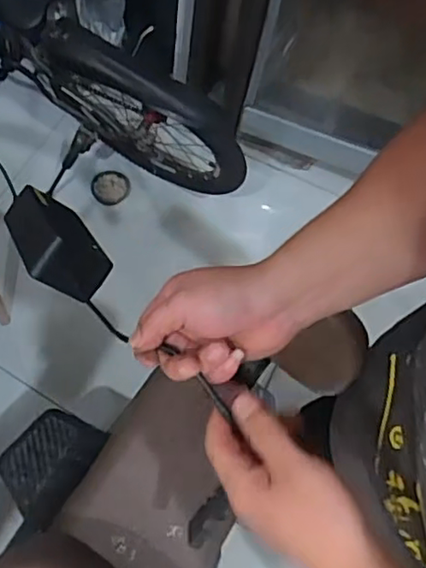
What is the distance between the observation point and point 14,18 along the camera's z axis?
1123 mm

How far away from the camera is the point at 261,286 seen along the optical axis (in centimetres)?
43.4

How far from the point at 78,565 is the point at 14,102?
1.388m

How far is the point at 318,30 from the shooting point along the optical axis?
164.6 centimetres

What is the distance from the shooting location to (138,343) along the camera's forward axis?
18.60 inches

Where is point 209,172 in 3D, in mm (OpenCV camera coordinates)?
(-15, -276, 1411)

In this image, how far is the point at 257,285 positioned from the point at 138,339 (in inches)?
4.23

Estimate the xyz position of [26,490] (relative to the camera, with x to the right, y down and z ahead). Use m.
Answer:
(-0.323, 0.341, 1.033)

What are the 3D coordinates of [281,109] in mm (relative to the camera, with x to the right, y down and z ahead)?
(197, -532, 1760)

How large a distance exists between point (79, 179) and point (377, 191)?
1.219 meters

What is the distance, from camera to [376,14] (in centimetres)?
173.1

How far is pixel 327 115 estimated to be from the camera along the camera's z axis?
6.078 ft

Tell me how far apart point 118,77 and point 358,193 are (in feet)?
2.563

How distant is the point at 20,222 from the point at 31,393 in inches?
28.99

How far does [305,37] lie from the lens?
162.9cm

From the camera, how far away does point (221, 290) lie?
0.436 metres

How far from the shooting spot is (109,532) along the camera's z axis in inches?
28.09
